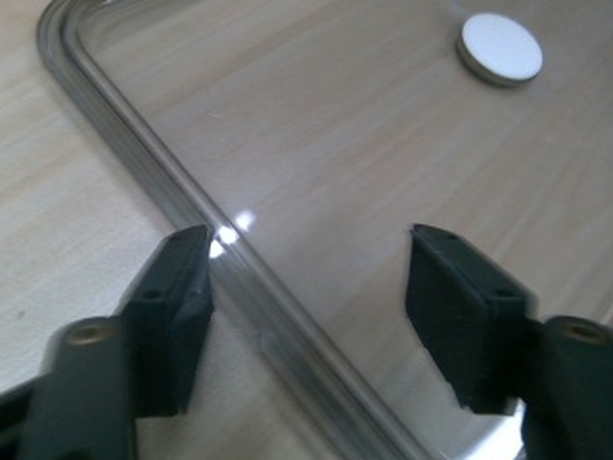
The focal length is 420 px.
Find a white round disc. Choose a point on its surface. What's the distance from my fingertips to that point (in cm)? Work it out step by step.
Where the fingertips would meet: pixel (305, 257), depth: about 11.4 cm
White round disc: pixel (499, 43), depth: about 17.4 cm
Ahead = object depth - fingertip depth = 17.4 - 11.4 = 6.0 cm
Right of the fingertips: about 8.7 cm
Down from the fingertips: about -8.6 cm
Straight-line distance = sqrt(ahead^2 + right^2 + down^2) = sqrt(6.0^2 + 8.7^2 + (-8.6)^2) = 13.6 cm
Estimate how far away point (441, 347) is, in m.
0.08
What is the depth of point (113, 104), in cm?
13.3
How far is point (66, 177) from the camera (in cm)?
12.1
